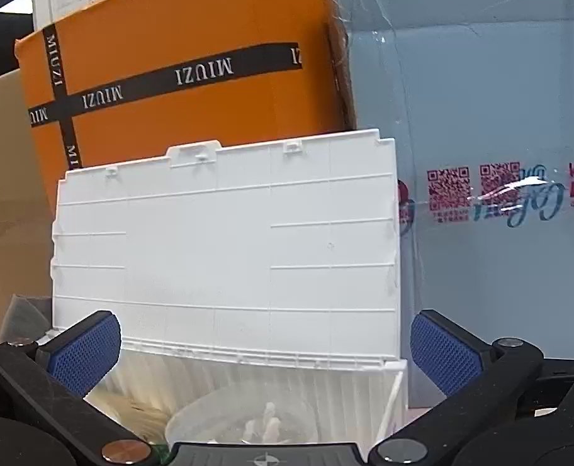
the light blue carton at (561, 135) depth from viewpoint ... 223 millimeters
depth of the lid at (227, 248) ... 225 millimeters
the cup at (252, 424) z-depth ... 211 millimeters
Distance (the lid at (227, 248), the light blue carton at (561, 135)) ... 189 millimeters
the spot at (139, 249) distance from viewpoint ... 245 millimeters
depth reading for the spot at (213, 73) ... 231 millimeters
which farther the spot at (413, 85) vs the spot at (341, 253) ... The spot at (413, 85)
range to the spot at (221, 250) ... 227 millimeters
